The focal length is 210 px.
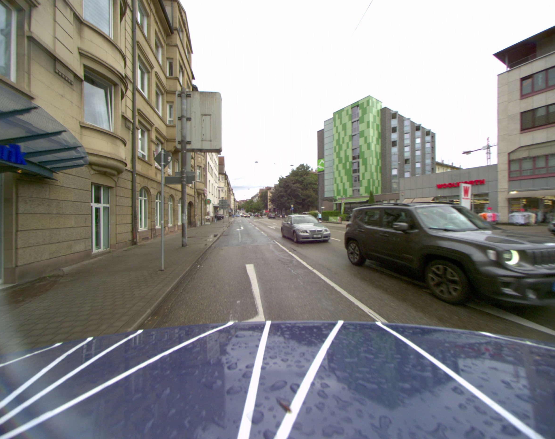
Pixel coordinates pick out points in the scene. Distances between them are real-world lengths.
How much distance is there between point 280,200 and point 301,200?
7596mm

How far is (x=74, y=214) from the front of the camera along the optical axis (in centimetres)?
616

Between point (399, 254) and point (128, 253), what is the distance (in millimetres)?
9771

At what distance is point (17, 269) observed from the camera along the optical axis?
4558mm

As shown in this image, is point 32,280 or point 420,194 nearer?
point 32,280

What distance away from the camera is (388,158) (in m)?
40.5

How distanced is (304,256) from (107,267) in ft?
21.7

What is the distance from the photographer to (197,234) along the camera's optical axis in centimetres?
1713

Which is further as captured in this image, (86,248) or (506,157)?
(506,157)

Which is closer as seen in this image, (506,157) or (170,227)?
(170,227)

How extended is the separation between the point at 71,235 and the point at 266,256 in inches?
244

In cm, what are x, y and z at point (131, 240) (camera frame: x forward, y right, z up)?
(954, -667, -95)

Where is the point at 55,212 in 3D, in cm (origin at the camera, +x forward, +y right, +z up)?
(554, -599, 19)

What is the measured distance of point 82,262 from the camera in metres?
6.51

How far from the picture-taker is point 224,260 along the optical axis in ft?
25.5

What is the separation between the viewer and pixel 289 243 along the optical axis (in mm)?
11668

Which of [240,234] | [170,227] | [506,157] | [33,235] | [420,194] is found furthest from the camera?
[420,194]

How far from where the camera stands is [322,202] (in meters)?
50.7

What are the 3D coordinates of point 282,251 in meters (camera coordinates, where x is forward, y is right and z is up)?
(9.46, 0.21, -1.41)

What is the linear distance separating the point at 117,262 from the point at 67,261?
1308 mm

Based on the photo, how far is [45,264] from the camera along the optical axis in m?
5.25

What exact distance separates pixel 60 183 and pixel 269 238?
992 centimetres

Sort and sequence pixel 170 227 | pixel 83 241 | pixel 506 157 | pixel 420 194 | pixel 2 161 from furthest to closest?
pixel 420 194 → pixel 506 157 → pixel 170 227 → pixel 83 241 → pixel 2 161
